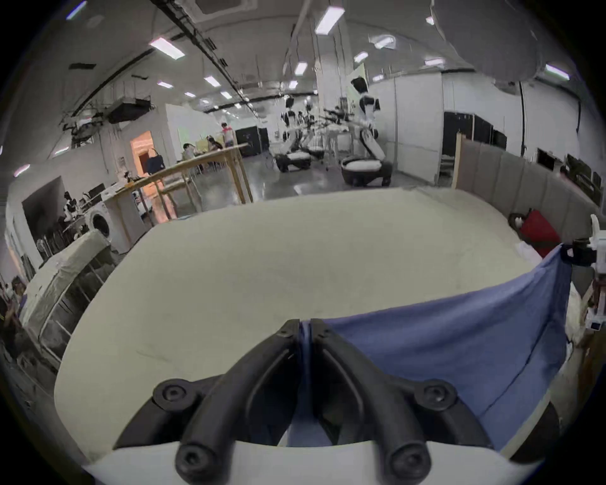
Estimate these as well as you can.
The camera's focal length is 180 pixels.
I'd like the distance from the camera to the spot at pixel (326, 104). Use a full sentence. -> From where the picture was taken, the spot at pixel (326, 104) is about 429.2 centimeters away.
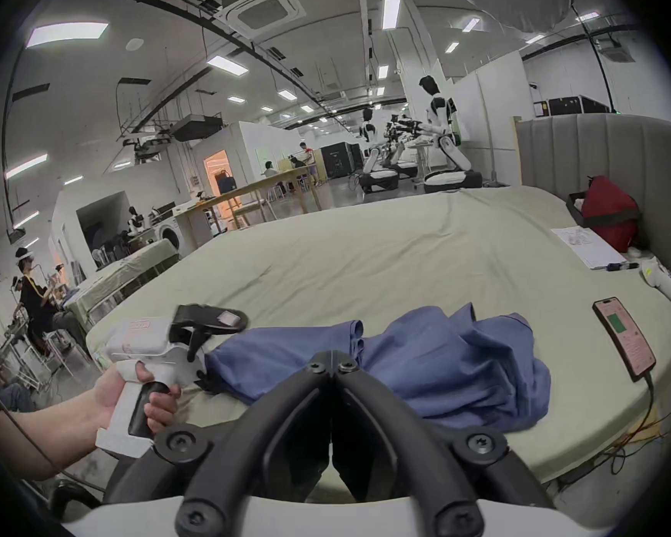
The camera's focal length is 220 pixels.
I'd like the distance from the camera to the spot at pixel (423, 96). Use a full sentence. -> From where the picture was taken, the spot at pixel (423, 96) is about 410.4 centimeters away.
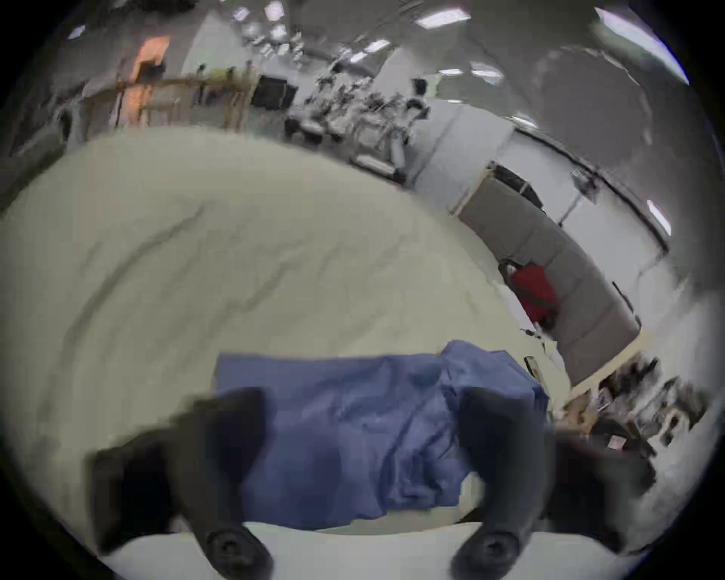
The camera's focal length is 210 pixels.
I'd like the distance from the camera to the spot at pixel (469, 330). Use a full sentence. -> From where the picture was taken, the spot at pixel (469, 330) is about 38.5 centimeters away.
